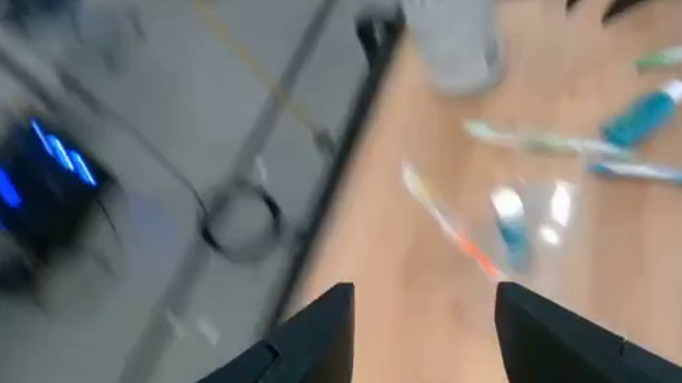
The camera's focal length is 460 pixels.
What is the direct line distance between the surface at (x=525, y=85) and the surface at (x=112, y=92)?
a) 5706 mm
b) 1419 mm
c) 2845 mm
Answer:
c) 2845 mm
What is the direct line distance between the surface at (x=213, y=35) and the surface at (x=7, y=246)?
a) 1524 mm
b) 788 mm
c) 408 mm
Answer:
a) 1524 mm
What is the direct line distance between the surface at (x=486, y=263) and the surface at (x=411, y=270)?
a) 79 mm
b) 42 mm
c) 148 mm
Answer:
a) 79 mm
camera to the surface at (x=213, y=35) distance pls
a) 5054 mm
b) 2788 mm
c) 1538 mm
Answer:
b) 2788 mm
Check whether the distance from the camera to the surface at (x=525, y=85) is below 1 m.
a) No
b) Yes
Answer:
b) Yes
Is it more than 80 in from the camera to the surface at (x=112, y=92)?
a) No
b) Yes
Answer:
b) Yes
